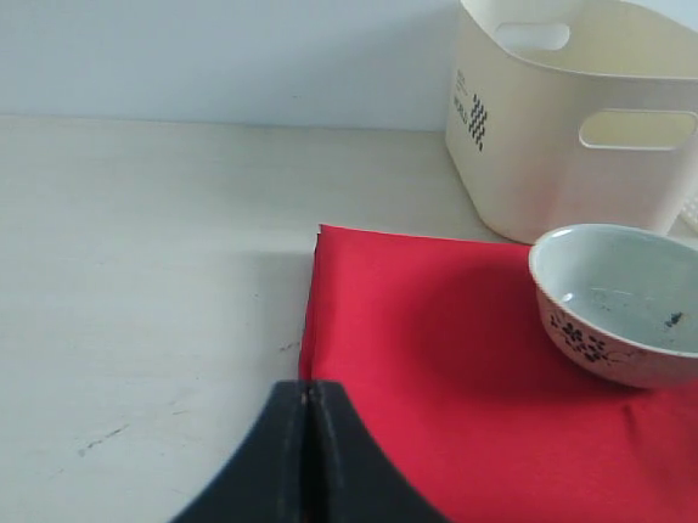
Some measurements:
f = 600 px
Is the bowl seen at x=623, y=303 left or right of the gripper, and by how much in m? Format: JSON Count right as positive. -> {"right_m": 0.194}
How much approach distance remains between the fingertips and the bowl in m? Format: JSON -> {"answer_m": 0.241}
